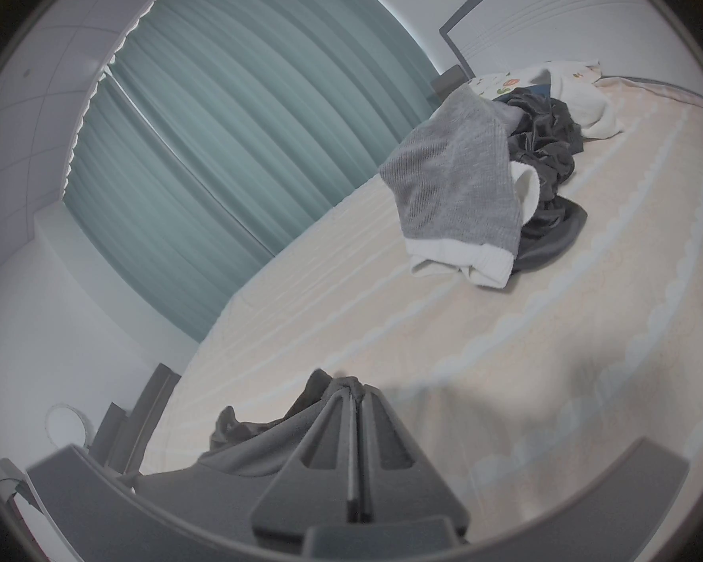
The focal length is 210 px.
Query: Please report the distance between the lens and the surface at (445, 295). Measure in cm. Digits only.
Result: 19.0
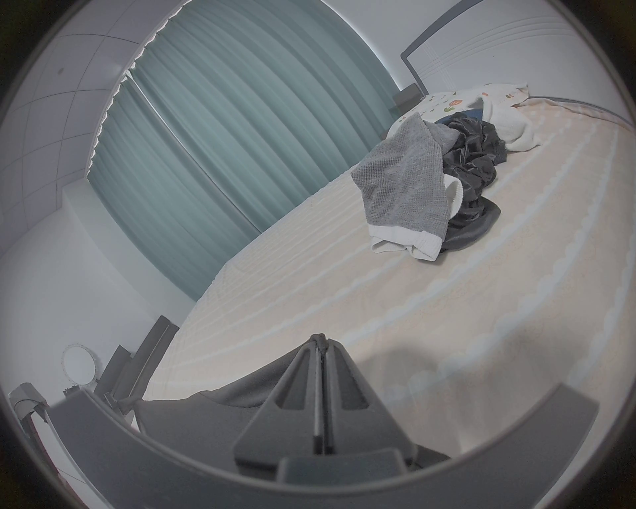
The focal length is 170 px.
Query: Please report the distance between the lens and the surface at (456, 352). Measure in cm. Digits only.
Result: 10.7
